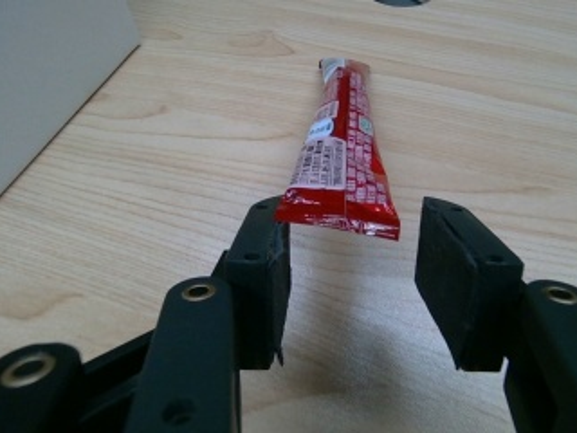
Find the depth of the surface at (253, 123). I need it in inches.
7.4 inches

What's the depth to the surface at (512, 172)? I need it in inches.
6.5 inches

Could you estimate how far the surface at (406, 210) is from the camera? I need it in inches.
6.2 inches

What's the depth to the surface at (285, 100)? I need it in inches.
7.7 inches

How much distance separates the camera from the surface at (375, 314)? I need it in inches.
5.2 inches

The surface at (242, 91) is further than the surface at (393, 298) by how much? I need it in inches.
2.6 inches

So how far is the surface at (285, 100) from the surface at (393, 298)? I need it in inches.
4.4 inches

